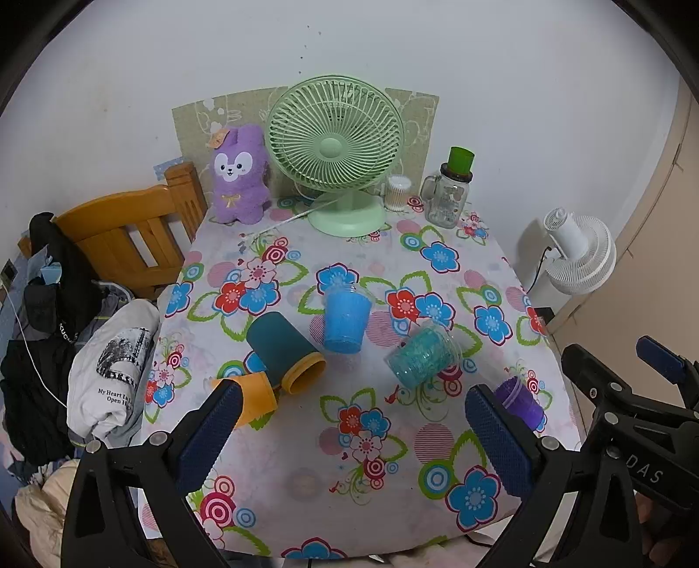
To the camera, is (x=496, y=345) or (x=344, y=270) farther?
(x=344, y=270)

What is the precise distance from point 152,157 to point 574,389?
2042 mm

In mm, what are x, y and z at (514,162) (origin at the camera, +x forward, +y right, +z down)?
(574, 456, -398)

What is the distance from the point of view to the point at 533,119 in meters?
0.454

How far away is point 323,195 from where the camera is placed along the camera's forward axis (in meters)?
0.590

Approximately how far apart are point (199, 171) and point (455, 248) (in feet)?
2.078

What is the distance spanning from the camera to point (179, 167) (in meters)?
0.466

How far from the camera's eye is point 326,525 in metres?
0.244

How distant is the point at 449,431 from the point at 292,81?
0.686m

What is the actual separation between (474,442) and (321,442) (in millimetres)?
212

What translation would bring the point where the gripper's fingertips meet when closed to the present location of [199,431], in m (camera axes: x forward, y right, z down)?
(-0.056, -0.052, 0.009)

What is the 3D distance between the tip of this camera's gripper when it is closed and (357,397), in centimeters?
23.9

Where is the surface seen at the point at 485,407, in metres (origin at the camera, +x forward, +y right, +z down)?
(0.091, 0.053, 0.041)

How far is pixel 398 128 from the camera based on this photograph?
1.103 ft

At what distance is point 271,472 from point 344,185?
45.1 cm

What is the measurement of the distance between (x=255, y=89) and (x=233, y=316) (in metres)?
0.467

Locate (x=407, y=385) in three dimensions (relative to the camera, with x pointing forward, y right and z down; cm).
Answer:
(34.0, 7.4, 10.7)

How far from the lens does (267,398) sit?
0.300 meters

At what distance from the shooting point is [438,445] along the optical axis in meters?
0.312

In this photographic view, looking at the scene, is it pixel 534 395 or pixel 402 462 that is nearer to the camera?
pixel 402 462

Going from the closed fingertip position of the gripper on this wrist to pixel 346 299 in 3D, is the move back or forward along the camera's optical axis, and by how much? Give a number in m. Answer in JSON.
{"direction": "forward", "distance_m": 0.235}

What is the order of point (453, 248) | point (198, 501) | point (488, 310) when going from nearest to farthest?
point (198, 501) < point (488, 310) < point (453, 248)

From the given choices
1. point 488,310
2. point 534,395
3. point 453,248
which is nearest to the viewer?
point 534,395

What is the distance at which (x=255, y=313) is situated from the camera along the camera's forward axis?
0.423 meters

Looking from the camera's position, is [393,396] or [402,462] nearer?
[402,462]

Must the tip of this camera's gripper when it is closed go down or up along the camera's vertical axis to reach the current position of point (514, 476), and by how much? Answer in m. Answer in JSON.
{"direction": "down", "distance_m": 0.022}

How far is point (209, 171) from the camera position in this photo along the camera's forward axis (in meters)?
0.532
